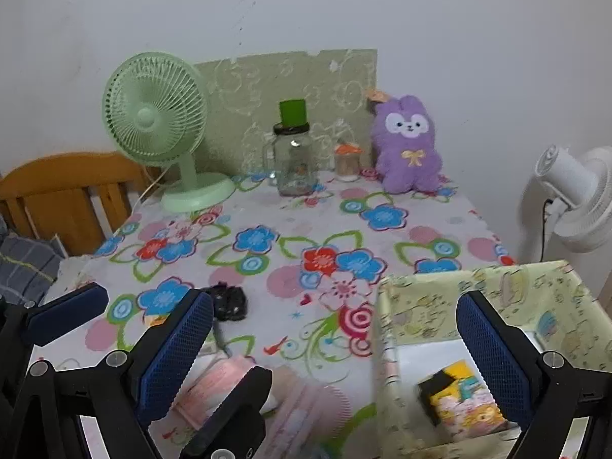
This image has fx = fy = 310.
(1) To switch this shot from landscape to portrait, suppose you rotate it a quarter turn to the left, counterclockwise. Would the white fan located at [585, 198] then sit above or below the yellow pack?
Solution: Above
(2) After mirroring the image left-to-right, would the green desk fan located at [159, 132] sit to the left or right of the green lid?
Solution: Right
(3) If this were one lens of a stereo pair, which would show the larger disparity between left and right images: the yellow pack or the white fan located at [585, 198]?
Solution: The yellow pack
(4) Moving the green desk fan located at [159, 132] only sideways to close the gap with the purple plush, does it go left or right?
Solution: Right
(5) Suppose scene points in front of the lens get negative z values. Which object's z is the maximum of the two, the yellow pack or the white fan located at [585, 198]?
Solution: The yellow pack
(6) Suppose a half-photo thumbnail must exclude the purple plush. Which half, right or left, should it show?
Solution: Left
